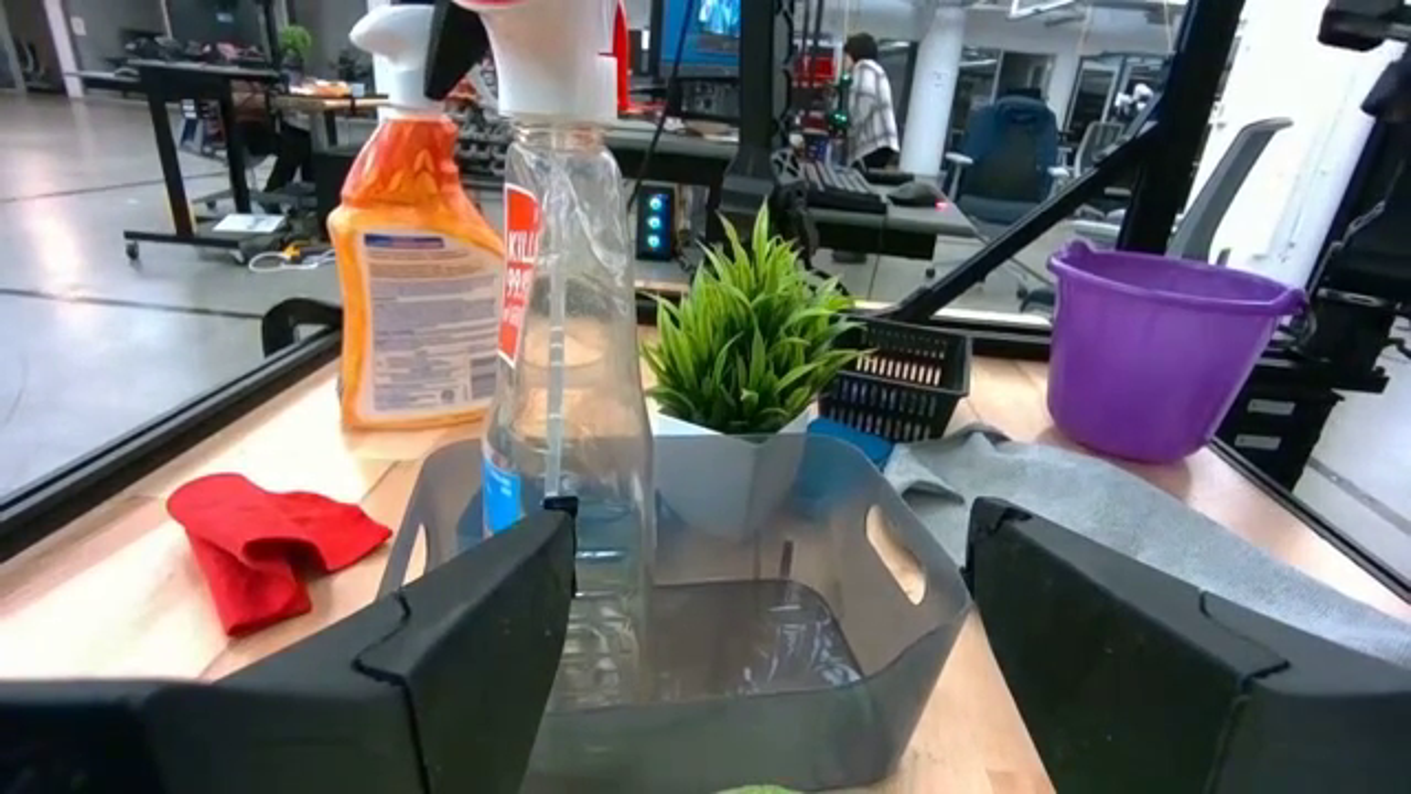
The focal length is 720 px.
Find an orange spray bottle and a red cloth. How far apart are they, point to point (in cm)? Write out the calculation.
Orange spray bottle: at (419, 245), depth ≈ 45.5 cm
Red cloth: at (261, 532), depth ≈ 31.9 cm
Offset in the image plane ≈ 16.0 cm
Depth offset = 45.5 - 31.9 = 13.6 cm
Total distance = sqrt(offset in the image plane^2 + depth offset^2) = sqrt(16.0^2 + 13.6^2) = 21.0 cm
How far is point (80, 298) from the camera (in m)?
3.20
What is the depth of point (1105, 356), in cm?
50.2
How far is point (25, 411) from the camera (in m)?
2.24
